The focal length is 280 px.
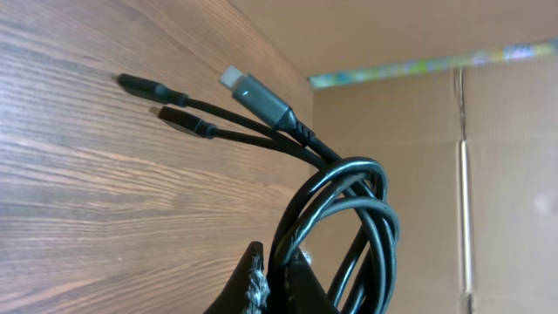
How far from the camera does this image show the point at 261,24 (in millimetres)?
686

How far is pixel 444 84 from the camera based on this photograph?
2.576 feet

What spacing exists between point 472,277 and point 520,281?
90 millimetres

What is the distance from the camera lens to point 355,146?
883mm

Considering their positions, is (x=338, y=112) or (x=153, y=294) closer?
(x=153, y=294)

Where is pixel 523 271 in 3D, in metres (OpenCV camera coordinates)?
(0.551, 0.259, 0.635)

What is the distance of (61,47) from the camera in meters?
0.335

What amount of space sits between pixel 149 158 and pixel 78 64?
152mm

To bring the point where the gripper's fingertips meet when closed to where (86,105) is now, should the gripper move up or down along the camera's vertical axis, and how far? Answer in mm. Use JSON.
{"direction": "up", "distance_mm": 100}

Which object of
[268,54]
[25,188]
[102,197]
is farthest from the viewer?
[268,54]

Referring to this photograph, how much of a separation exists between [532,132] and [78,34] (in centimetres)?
91.9

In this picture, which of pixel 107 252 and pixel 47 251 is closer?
pixel 47 251

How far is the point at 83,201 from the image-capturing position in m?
0.352

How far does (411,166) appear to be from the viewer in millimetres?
791

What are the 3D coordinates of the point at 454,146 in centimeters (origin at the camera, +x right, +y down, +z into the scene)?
(46.3, -3.0, 74.5)

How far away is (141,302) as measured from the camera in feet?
1.365

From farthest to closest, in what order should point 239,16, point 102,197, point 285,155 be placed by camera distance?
point 285,155
point 239,16
point 102,197

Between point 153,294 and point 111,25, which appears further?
point 153,294

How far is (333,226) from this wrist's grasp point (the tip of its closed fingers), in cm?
81.5

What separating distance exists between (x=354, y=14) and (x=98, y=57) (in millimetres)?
519

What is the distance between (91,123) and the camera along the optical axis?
36.2 cm

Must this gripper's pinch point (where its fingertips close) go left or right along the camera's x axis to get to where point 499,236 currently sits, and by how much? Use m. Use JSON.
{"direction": "right", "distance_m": 0.522}

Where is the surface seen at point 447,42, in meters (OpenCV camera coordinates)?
(0.428, -0.294, 0.716)

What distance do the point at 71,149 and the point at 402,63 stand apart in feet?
2.706

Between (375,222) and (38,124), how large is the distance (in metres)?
0.374

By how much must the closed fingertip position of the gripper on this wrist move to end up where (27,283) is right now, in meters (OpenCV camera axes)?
(-0.272, 0.103, 0.208)

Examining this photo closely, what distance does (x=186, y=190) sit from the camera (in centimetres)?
49.5
